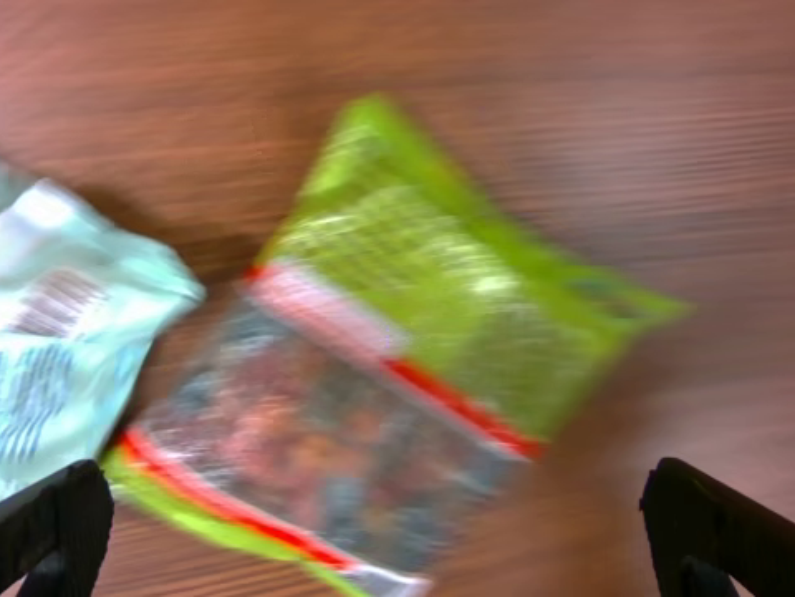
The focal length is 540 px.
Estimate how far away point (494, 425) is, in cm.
19.6
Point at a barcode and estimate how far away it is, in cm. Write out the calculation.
Position in the image: (65, 296)
Opposite edges: (28, 332), (83, 277)
Size in the image = √((83 - 28)² + (332 - 277)²) = 78 px
Physical size ≈ 2.2 cm
Depth = focal length × physical size / size in the image = 540 × 2.2 / 78 = 15.2 cm
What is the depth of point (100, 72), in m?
0.153
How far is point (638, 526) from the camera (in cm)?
26.0
